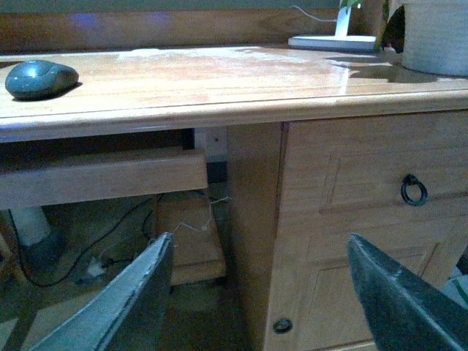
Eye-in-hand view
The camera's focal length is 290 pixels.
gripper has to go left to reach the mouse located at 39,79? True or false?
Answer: true
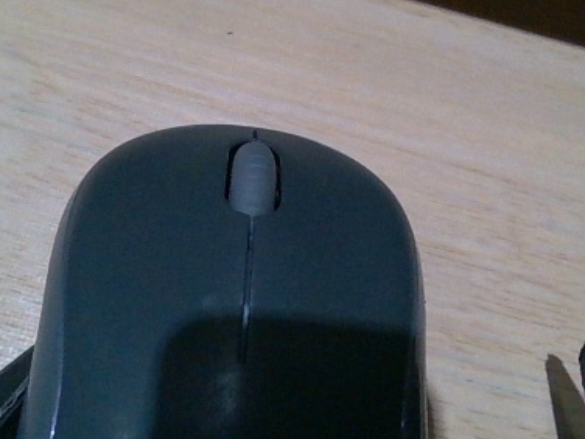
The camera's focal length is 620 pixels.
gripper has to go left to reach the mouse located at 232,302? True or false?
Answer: true
